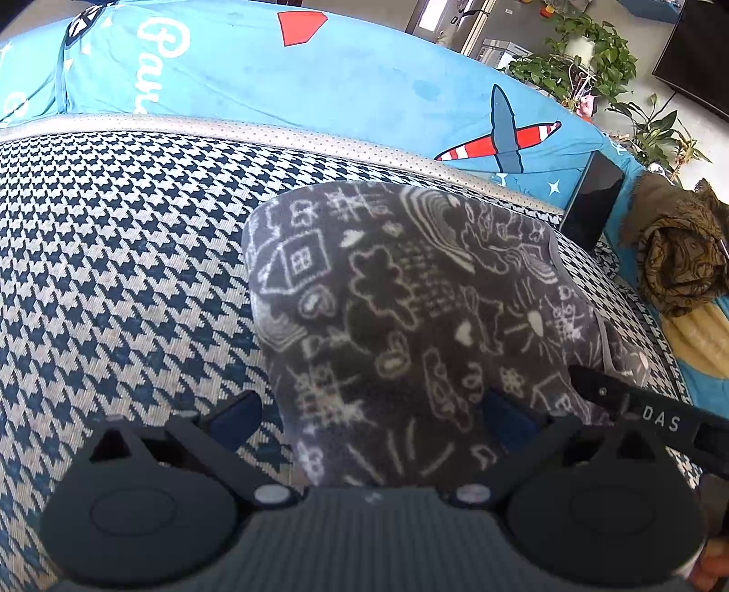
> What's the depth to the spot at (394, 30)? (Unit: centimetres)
31.6 centimetres
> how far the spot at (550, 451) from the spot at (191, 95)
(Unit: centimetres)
46.6 centimetres
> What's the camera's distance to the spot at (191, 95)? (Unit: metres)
0.307 metres
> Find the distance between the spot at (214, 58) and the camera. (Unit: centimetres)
28.7 centimetres
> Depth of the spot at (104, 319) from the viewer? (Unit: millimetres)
165 millimetres
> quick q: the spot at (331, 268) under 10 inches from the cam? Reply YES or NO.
YES
